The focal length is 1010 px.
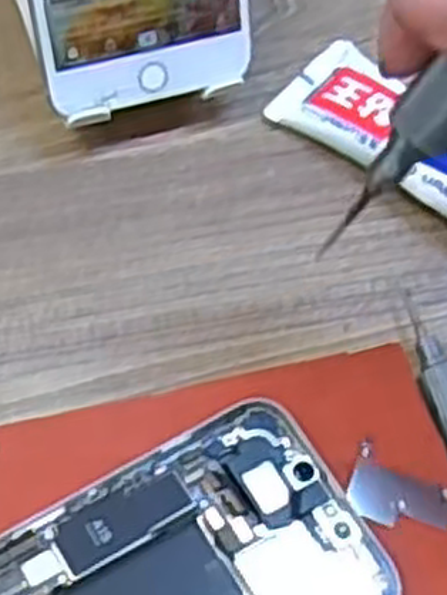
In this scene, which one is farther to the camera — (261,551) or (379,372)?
(379,372)

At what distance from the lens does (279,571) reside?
0.270 m

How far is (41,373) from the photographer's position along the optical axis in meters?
0.340

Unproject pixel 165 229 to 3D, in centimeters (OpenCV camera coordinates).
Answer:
(-2.1, -2.4, 37.1)

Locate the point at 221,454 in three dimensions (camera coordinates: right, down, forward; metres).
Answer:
(-0.001, 0.044, 0.283)

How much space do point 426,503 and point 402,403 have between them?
3.1 cm

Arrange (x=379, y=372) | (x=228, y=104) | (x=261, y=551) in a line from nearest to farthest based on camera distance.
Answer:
(x=261, y=551)
(x=379, y=372)
(x=228, y=104)

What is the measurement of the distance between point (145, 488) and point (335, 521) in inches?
2.07

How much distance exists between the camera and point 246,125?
39.5 cm

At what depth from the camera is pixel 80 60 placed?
1.166 ft

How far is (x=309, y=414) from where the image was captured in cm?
29.6

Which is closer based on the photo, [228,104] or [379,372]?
[379,372]

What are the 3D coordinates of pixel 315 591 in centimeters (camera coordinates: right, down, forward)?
(2.5, 7.9, 26.8)

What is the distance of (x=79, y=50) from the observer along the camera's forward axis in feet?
1.160

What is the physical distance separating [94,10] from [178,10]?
30 mm

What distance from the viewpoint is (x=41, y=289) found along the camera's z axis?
1.162 feet

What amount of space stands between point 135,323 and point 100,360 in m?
0.019

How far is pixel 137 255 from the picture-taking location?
14.36 inches

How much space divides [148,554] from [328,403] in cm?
7.1

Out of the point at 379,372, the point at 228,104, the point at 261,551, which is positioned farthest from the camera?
the point at 228,104

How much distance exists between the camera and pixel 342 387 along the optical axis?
0.999 feet

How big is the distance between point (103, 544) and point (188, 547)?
2.3 cm
